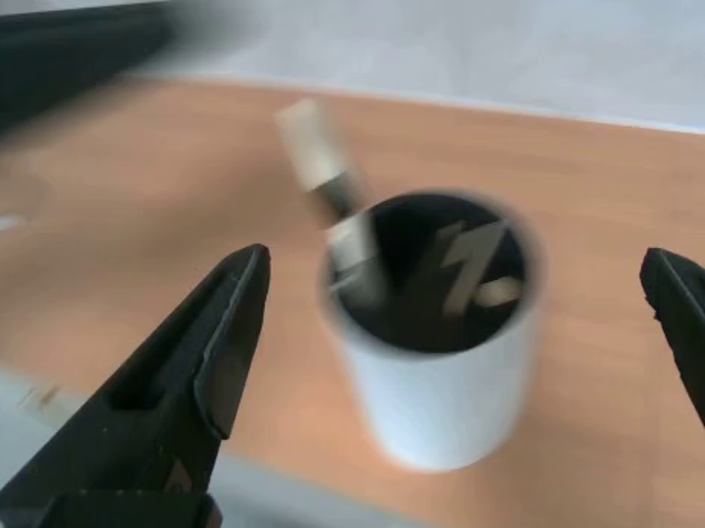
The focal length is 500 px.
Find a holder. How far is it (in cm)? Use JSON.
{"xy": [442, 381], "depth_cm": 31.4}
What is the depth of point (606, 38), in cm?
65.5
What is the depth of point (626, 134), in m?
0.722
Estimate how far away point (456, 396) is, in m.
0.334
